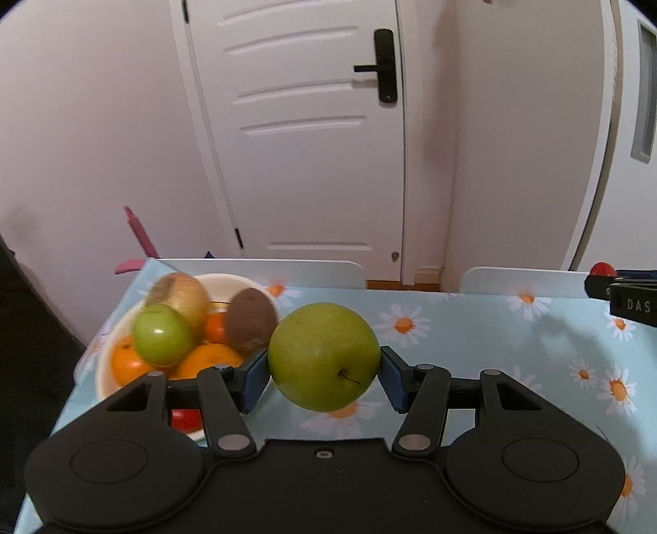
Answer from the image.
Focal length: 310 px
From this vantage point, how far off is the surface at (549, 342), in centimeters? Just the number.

24.8

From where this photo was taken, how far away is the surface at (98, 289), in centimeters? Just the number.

69.0

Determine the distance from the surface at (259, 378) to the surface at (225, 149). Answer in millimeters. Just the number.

1217

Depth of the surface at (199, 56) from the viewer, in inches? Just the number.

33.5

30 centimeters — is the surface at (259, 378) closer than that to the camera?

yes

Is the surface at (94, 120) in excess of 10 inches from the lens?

yes

